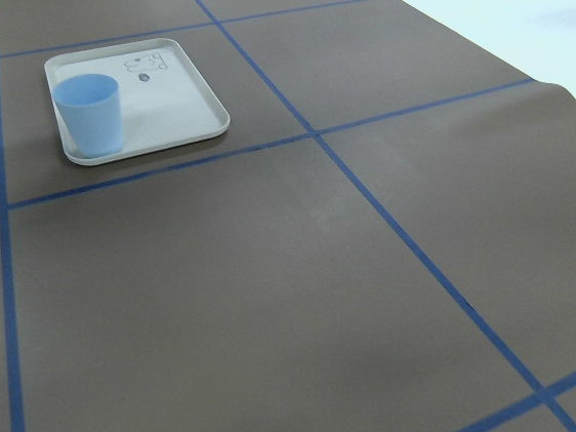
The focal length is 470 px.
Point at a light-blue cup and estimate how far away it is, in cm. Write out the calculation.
Position in the image: (86, 99)
Endpoints: (81, 75), (101, 155)
Span in pixels = √((101 - 81)² + (155 - 75)²) = 82 px
Physical span ≈ 10.3 cm
Depth = focal length × physical span / span in pixels = 470 × 10.3 / 82 = 59.0 cm
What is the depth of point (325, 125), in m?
0.66
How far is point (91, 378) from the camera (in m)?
0.39
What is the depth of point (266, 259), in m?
0.49
